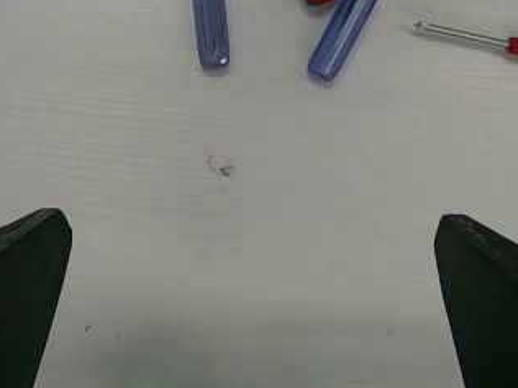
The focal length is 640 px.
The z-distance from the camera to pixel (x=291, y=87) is 0.371 m.
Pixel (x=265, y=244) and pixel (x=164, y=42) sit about 0.131 m from each other.
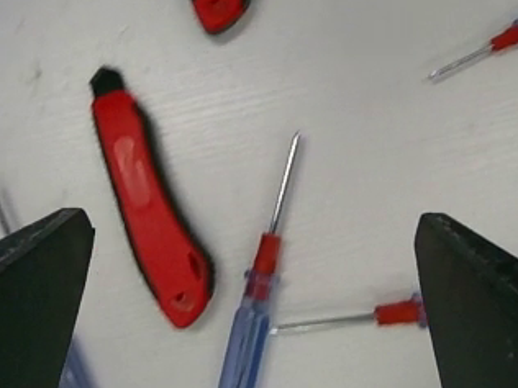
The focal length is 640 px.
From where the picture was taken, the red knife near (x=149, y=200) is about 0.363 m away.
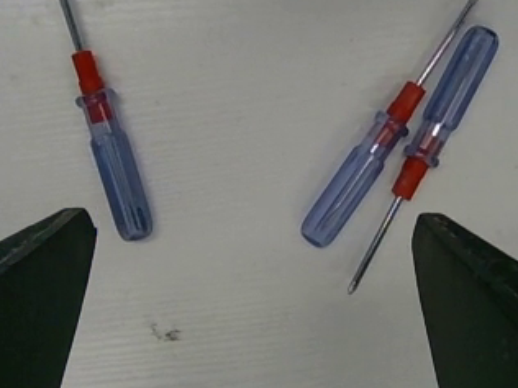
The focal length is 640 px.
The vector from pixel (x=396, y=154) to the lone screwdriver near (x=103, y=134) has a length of 0.158 m.
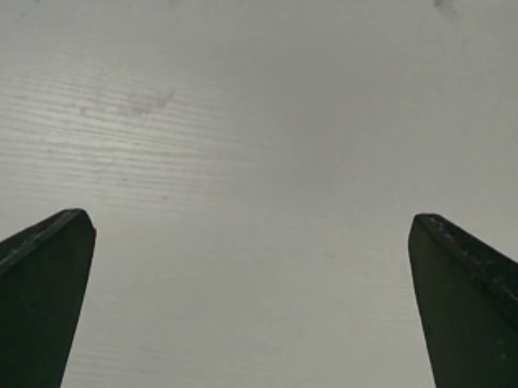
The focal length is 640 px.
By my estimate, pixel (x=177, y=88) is 0.419 m from the camera.
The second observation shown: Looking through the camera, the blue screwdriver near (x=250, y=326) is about 0.359 m away.
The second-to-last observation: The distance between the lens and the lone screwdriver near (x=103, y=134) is 0.330 m.
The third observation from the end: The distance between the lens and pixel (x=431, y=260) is 0.138 m.
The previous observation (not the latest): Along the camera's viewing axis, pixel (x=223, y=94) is 0.343 m out.
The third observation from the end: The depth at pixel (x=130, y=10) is 0.387 m.
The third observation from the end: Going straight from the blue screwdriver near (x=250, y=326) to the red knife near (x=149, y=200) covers 0.089 m.
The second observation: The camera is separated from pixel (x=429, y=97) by 0.371 m.
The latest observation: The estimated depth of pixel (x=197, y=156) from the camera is 0.412 m.
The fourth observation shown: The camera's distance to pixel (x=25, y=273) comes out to 0.114 m.
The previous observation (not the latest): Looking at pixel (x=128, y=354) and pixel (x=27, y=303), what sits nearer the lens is pixel (x=27, y=303).
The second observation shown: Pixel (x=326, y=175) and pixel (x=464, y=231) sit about 0.246 m from each other.
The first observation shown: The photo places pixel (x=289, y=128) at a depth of 0.375 m.
